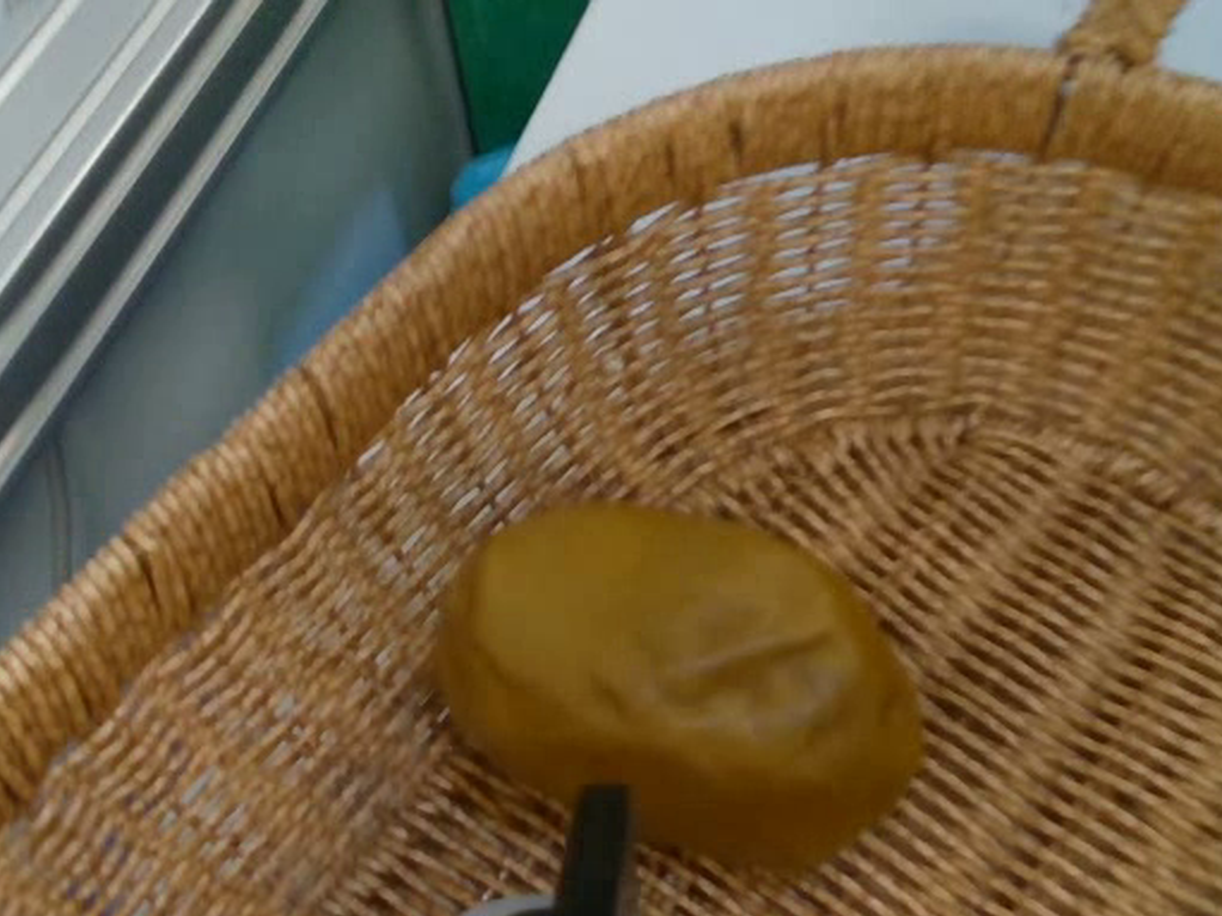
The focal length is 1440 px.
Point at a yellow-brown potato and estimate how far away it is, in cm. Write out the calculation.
Pixel: (680, 680)
Opposite edges: (457, 574), (910, 779)
Size in the image = sqrt((910 - 457)^2 + (779 - 574)^2) = 497 px
Real size ≈ 9.0 cm
Distance = focal length * real size / size in the image = 1440 * 9.0 / 497 = 26.1 cm
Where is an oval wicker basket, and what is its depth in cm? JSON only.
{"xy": [204, 515], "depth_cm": 25.2}
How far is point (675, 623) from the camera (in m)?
0.249
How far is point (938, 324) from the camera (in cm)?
33.5
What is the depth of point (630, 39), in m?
0.450
